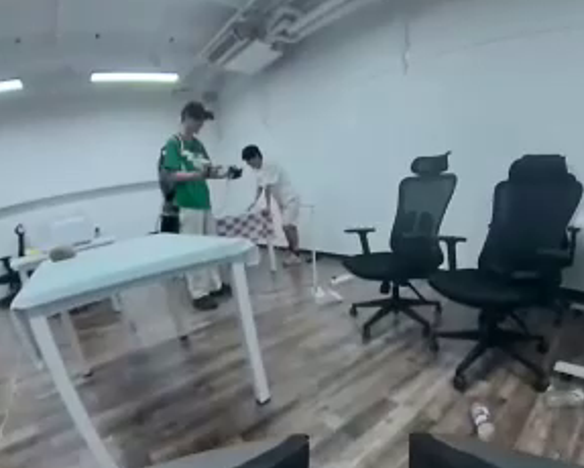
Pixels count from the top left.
- pixel (304, 397) camera depth: 128 cm.
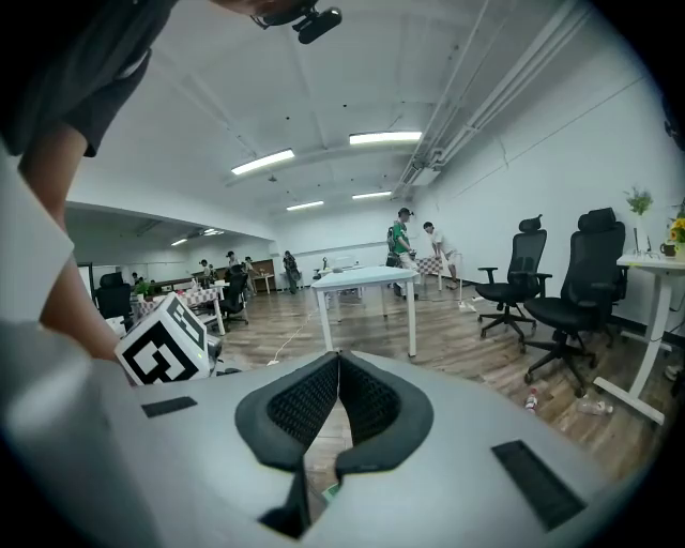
- pixel (282, 151) camera depth: 213 cm.
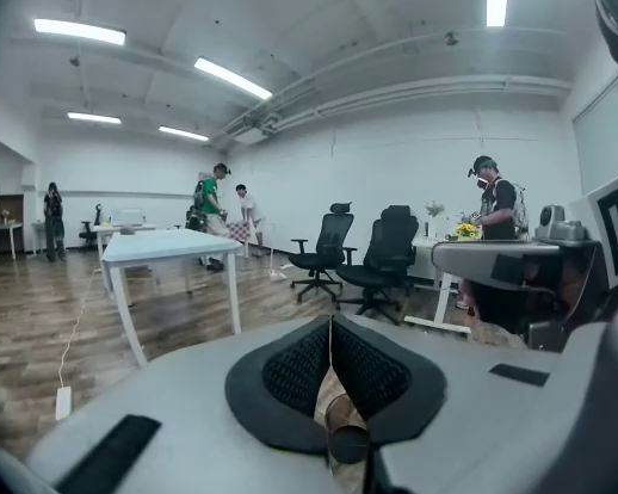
- pixel (455, 80) camera depth: 114 cm.
